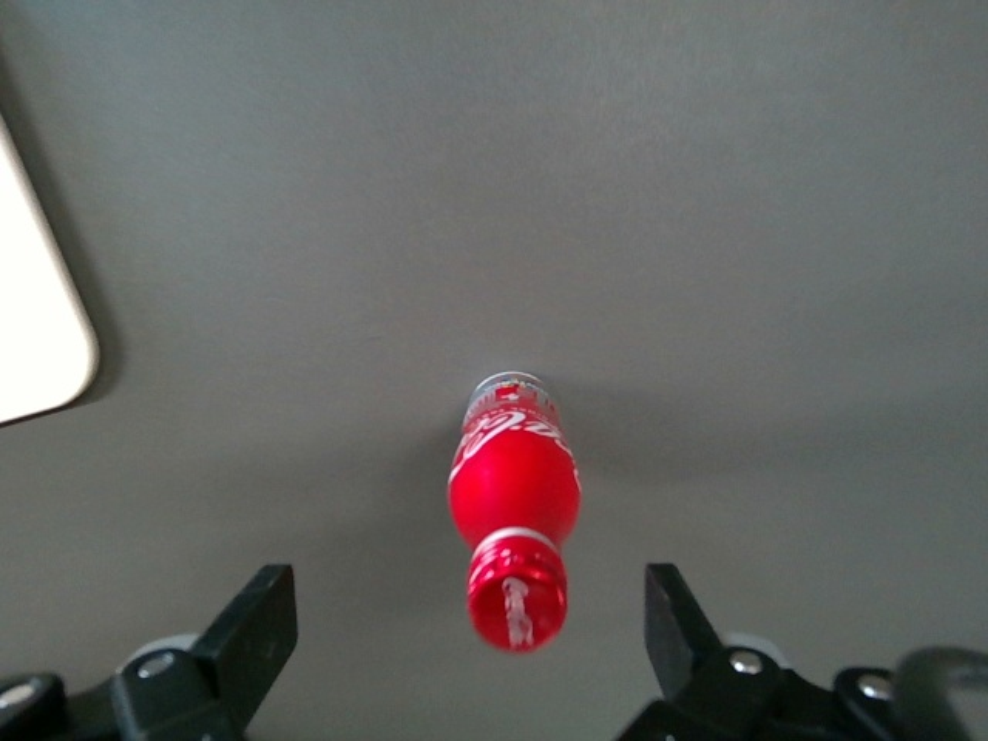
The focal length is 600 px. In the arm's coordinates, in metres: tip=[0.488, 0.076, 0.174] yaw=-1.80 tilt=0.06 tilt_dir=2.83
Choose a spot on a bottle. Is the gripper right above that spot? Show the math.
Bottle: pixel (517, 491)
Going straight down, the gripper lands at: (465, 564)
Error right in the image ≈ 0.014 m
Error up in the image ≈ 0.009 m
Image right, in the arm's axes = (cos(yaw), sin(yaw)) = (cos(-1.80), sin(-1.80)) = (-0.227, -0.974)
Image up, in the arm's axes = (-sin(yaw), cos(yaw)) = (0.974, -0.227)
Move = error right × image right + error up × image up = 0.014 × (-0.227, -0.974) + 0.009 × (0.974, -0.227) = (0.006, -0.016) m
Target = tip + move = (0.488, 0.076) + (0.006, -0.016) = (0.494, 0.060) m
Distance to move = √(0.006² + (-0.016)²) = 0.017 m
Lined up (within 0.02 m)? 0.017 < 0.02, so yes
